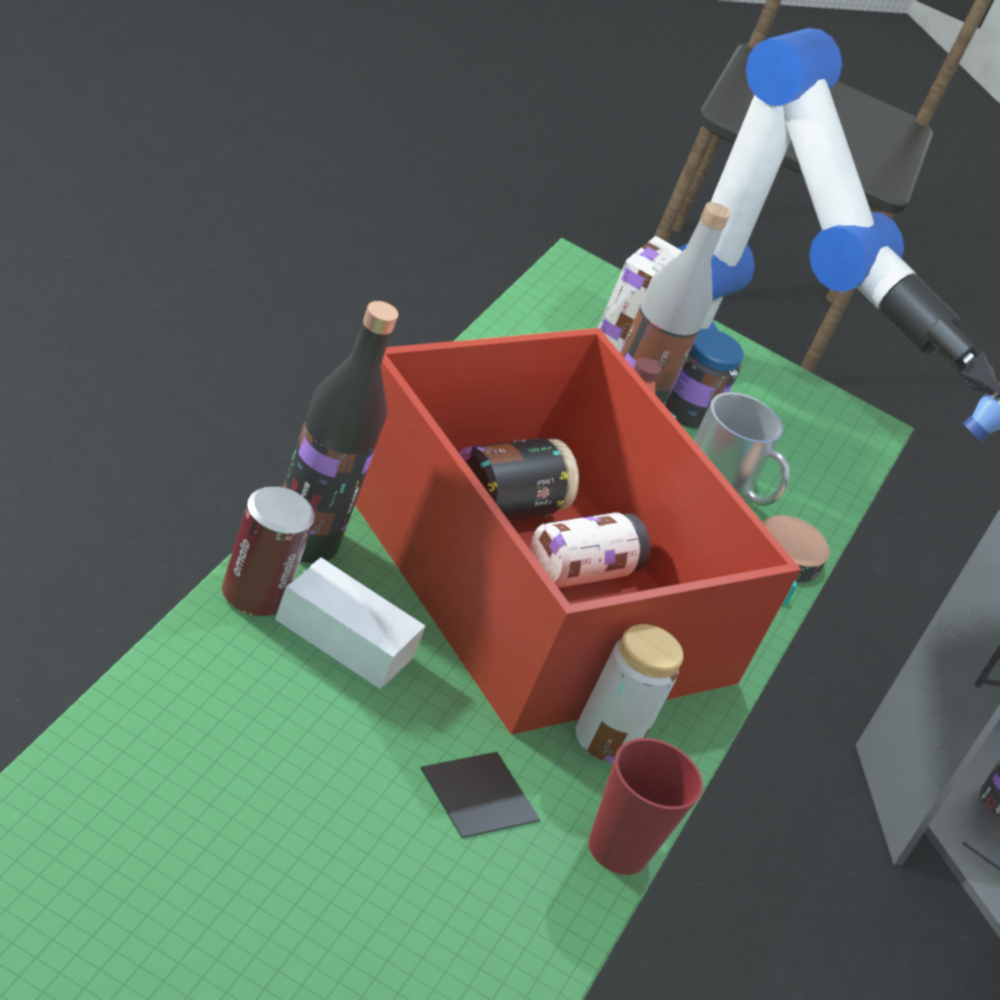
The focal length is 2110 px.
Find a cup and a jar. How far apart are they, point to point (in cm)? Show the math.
Cup: at (637, 819), depth: about 192.8 cm
Jar: at (629, 691), depth: about 203.0 cm
Difference across the image: about 10.8 cm
Depth difference = 203.0 - 192.8 = 10.2 cm
Straight-line distance = sqrt(difference across the image^2 + depth difference^2) = sqrt(10.8^2 + 10.2^2) = 14.9 cm
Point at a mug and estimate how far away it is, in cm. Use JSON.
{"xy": [743, 443], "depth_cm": 241.0}
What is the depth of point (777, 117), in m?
2.491
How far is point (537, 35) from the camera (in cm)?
516.1
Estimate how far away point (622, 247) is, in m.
4.512
